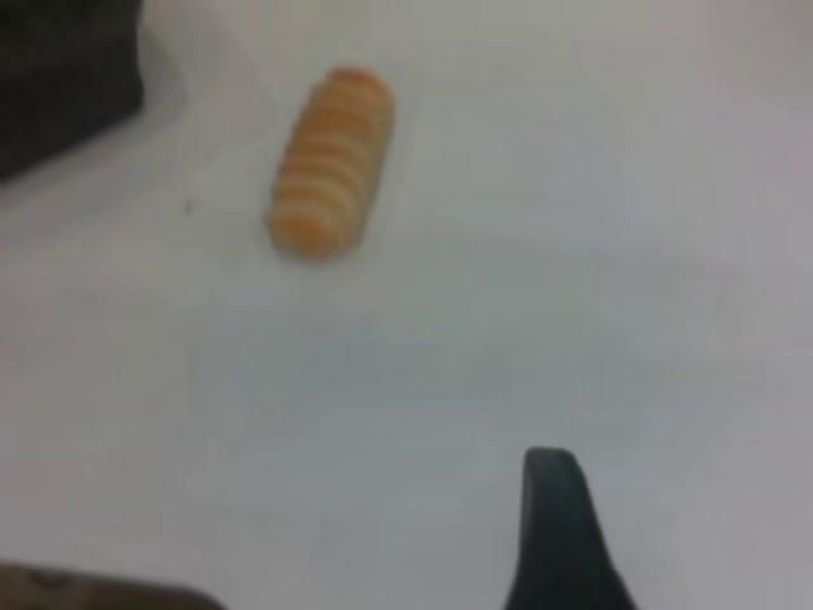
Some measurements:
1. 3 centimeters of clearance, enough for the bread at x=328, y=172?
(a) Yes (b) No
(b) No
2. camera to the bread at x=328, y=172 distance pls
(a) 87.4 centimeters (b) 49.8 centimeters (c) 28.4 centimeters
(b) 49.8 centimeters
